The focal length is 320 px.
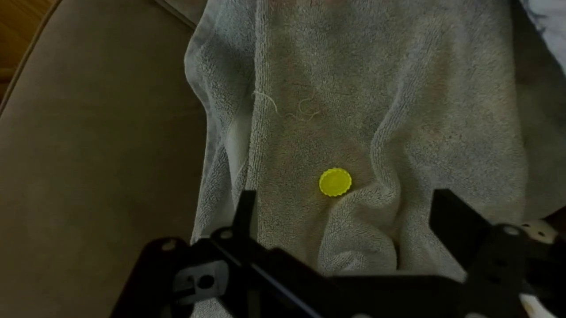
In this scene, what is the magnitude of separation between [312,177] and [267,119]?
0.233 feet

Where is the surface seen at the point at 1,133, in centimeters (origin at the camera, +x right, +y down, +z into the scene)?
(-32.1, -3.2, 36.7)

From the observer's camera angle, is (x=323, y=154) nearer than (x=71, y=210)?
Yes

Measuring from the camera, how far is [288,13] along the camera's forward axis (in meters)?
0.267

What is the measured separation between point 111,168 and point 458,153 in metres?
0.345

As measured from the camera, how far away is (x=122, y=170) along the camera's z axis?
0.351m

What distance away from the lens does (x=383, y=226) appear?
0.314 meters

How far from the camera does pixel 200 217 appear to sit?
0.323 m

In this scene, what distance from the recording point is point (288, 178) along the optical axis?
30.6 centimetres

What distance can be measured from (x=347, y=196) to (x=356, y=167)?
0.029 m

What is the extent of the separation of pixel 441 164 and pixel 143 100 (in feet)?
0.970

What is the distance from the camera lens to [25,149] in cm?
36.4

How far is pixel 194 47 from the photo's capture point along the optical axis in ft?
0.963

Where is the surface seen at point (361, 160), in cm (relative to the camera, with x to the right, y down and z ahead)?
(7.3, -0.1, 31.0)

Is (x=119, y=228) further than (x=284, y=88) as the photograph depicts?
Yes

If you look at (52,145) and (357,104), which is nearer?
(357,104)

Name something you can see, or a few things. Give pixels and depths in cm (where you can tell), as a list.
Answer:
- grey towel (451, 124): 27.5 cm
- yellow ring (335, 182)

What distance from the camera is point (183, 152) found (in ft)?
1.118
